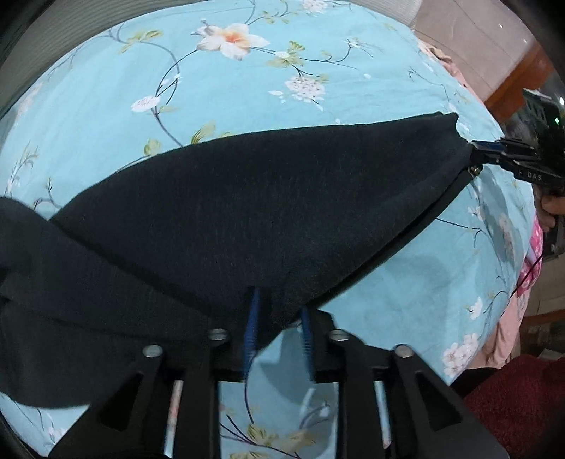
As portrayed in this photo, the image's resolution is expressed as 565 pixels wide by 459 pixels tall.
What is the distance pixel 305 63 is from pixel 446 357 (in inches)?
13.69

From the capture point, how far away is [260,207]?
13.8 cm

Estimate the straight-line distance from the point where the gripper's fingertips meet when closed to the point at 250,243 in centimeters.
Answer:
3.5

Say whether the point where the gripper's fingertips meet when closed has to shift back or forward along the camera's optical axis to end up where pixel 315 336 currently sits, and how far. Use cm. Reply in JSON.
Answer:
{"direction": "back", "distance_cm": 5.1}

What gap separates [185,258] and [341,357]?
108mm

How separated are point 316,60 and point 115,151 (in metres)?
0.248

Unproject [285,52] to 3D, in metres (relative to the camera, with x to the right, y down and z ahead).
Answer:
(0.009, -0.221, 0.193)

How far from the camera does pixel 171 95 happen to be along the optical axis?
0.171m

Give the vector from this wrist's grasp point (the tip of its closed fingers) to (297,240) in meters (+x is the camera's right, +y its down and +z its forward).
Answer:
(0.012, -0.032, 0.006)

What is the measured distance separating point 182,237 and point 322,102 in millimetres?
185

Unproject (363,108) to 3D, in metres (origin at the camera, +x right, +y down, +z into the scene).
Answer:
(0.093, -0.139, 0.195)

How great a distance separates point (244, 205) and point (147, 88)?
19.5cm

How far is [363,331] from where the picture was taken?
0.139 m

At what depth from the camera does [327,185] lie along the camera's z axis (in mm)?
147

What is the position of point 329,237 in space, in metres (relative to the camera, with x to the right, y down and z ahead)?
(0.032, 0.001, 0.137)

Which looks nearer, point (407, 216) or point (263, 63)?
point (407, 216)

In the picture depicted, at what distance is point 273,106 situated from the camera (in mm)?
184

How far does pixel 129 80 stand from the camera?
16.5 centimetres

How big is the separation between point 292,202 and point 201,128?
0.114 metres

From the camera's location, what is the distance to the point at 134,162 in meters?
0.159

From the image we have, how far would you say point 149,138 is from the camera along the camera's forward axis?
0.165 meters

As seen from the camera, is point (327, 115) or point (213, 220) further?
point (327, 115)

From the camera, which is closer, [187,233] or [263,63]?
[187,233]

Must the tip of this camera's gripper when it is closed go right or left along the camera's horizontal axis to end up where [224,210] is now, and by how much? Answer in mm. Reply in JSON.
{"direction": "left", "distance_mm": 34}

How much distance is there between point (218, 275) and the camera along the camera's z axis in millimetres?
129
